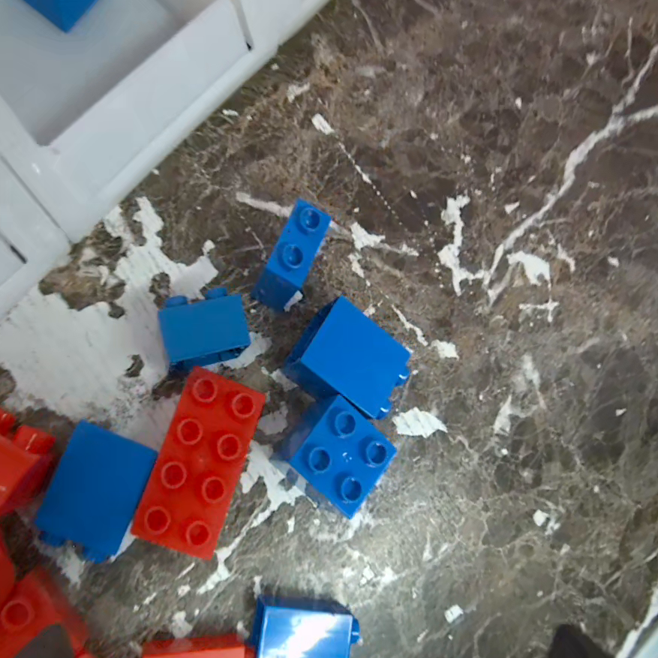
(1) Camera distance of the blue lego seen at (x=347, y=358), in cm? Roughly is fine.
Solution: 20 centimetres
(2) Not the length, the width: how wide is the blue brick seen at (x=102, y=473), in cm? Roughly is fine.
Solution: 3 centimetres
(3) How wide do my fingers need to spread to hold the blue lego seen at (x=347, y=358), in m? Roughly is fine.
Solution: 0.04 metres
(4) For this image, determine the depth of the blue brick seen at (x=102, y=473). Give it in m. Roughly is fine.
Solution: 0.19 metres
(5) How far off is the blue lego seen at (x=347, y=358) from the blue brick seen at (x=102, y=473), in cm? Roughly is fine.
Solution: 10 centimetres
